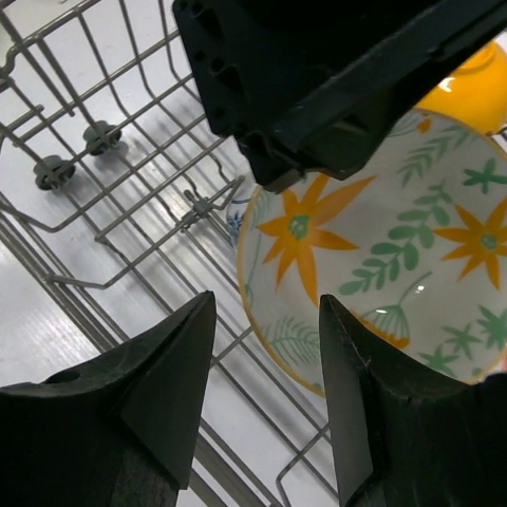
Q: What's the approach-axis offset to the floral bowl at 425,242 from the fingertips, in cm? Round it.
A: 5cm
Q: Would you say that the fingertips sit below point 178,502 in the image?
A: no
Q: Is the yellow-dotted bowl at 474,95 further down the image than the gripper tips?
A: no
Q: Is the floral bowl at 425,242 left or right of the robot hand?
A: right
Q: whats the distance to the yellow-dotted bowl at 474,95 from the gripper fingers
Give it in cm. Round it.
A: 28cm
